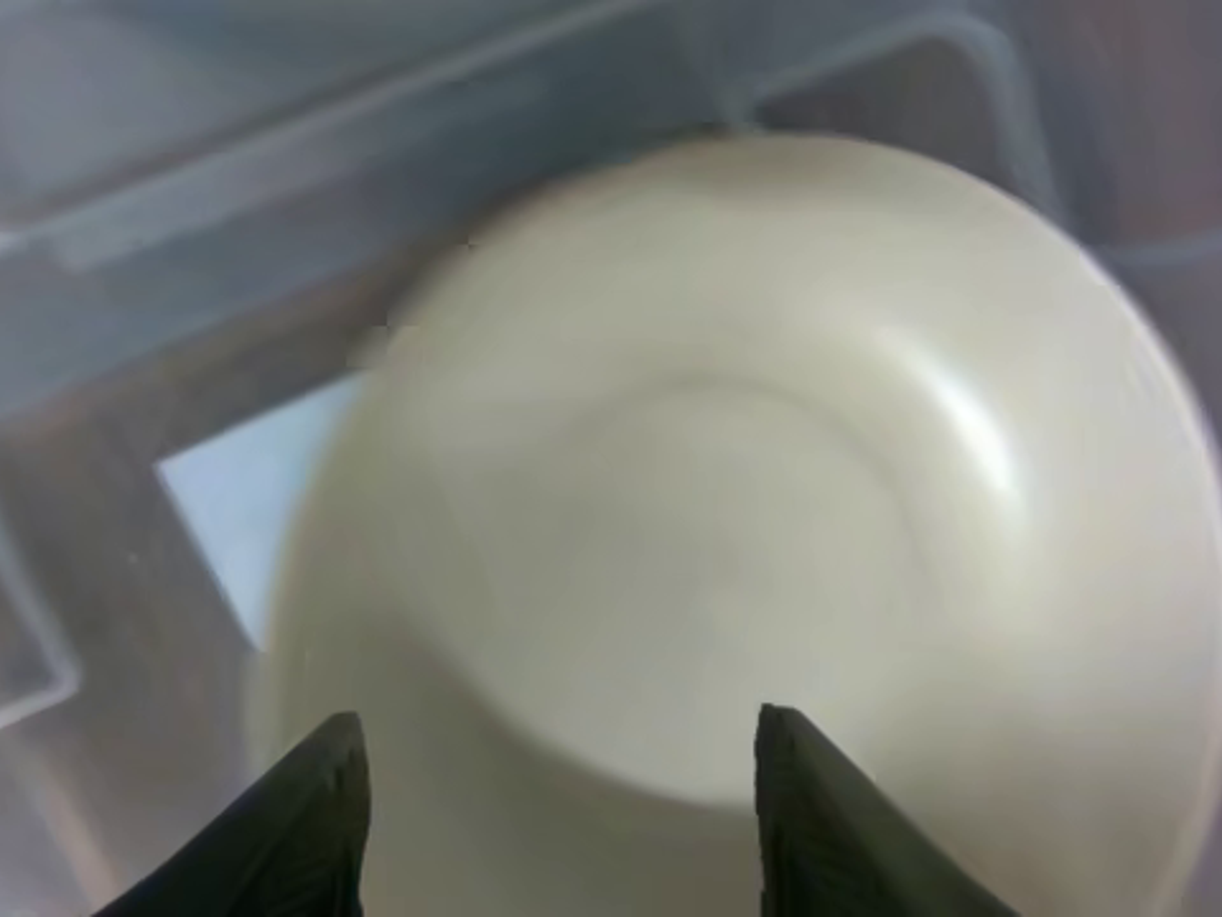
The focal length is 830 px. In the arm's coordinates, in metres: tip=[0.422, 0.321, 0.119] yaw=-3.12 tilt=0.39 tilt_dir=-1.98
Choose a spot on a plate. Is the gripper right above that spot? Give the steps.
Plate: pixel (772, 447)
Going straight down, the gripper lands at: (466, 559)
Gap right in the picture ≈ 0.081 m
Gap up in the picture ≈ 0.028 m
Picture right, in the arm's axes = (cos(yaw), sin(yaw)) = (cos(-3.12), sin(-3.12)) = (-1.000, -0.022)
Picture up, in the arm's axes = (-sin(yaw), cos(yaw)) = (0.022, -1.000)
Move = gap right · picture right + gap up · picture up = 0.081 · (-1.000, -0.022) + 0.028 · (0.022, -1.000) = (-0.080, -0.030) m
New position = tip + move = (0.422, 0.321) + (-0.080, -0.030) = (0.342, 0.291) m
Length of the move = √((-0.080)² + (-0.030)²) = 0.085 m
Lined up (within 0.02 m)? 0.085 ≥ 0.02, so no
